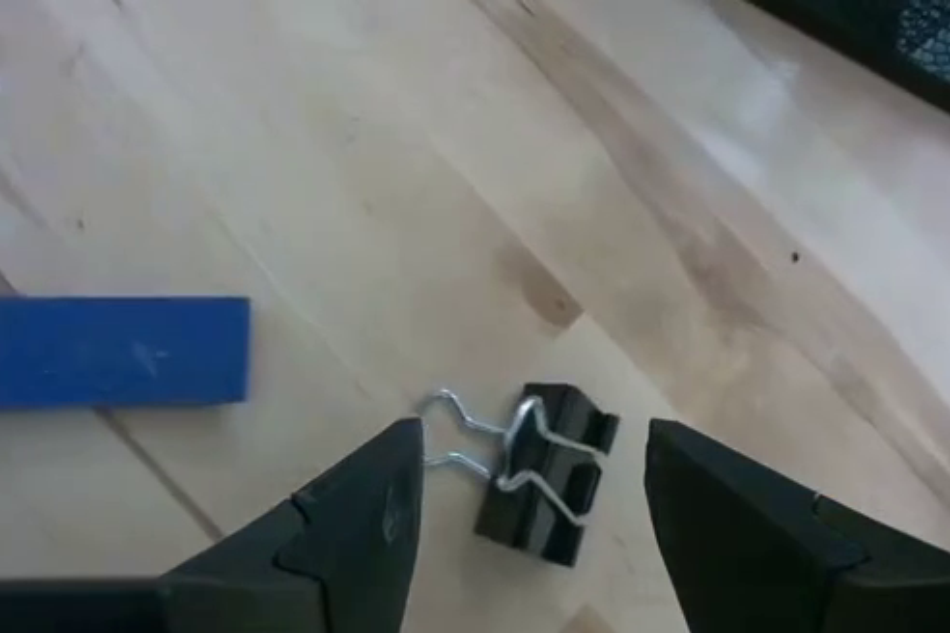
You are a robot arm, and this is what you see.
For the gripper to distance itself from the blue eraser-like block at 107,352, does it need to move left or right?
right
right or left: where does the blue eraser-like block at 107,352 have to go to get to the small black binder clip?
right
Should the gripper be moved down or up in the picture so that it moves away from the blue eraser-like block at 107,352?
down
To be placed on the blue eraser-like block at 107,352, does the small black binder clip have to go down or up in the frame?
up
